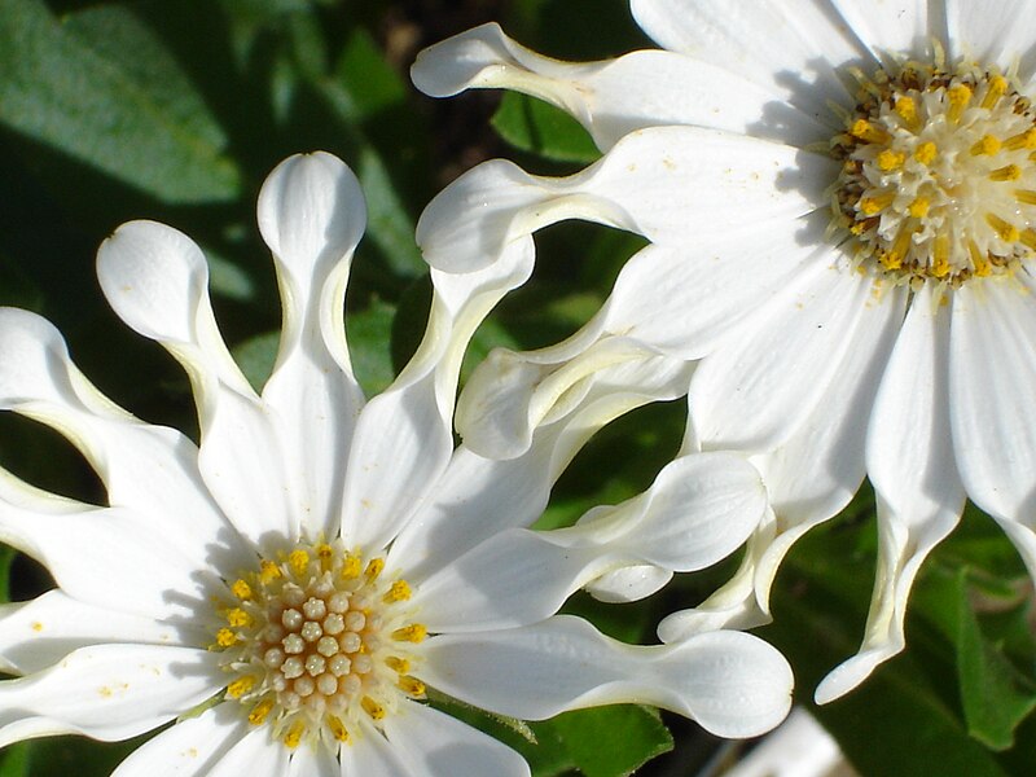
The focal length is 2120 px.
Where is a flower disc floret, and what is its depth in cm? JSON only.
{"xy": [319, 642], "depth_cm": 13.6}
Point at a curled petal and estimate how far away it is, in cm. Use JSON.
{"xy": [627, 193], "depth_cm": 12.8}
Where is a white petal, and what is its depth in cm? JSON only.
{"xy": [905, 479], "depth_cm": 13.4}
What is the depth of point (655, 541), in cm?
12.4
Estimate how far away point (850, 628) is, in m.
0.16
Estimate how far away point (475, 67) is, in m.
0.12
